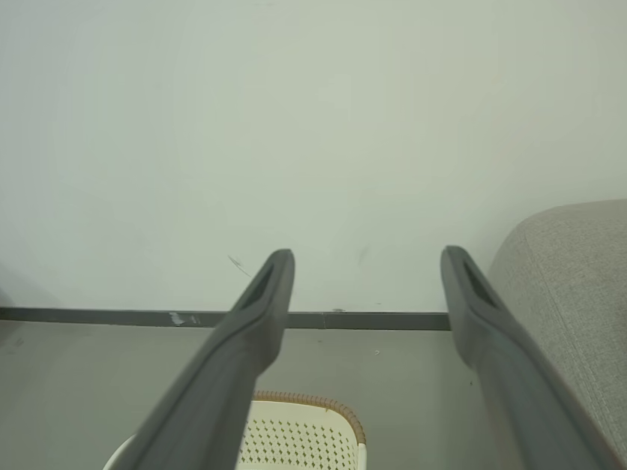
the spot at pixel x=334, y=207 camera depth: 62.5 centimeters
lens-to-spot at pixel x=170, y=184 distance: 68.9 centimeters
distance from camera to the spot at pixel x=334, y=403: 45.6 centimeters
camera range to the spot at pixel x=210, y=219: 70.7 centimeters
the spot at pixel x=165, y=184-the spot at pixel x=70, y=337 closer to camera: The spot at pixel x=165, y=184
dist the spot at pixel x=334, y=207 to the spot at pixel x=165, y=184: 31.1 centimeters
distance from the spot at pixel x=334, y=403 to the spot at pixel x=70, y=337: 78.0 centimeters
